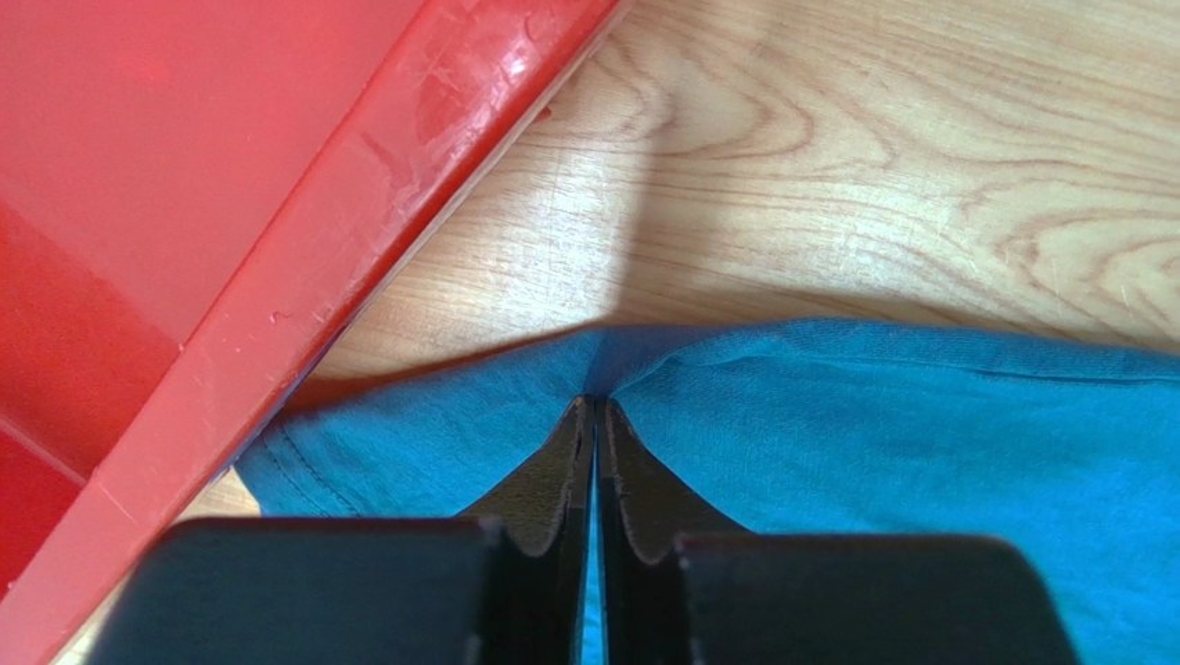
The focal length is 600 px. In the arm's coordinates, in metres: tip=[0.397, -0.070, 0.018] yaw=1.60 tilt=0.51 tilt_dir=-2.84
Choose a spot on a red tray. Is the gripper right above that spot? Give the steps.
Red tray: pixel (247, 142)
Where the gripper would land: (601, 393)
Offset right in the image: about -0.088 m
Offset up in the image: about 0.062 m
Image right, in the arm's axes = (cos(yaw), sin(yaw)) = (cos(1.60), sin(1.60)) = (-0.029, 1.000)
Image up, in the arm's axes = (-sin(yaw), cos(yaw)) = (-1.000, -0.029)
Move = offset right * image right + offset up * image up = -0.088 * (-0.029, 1.000) + 0.062 * (-1.000, -0.029) = (-0.059, -0.090) m
Goal = tip + move = (0.397, -0.070) + (-0.059, -0.090) = (0.338, -0.160) m
Length of the move = sqrt((-0.059)^2 + (-0.090)^2) = 0.108 m
Lined up (within 0.02 m)? 0.108 >= 0.02, so no
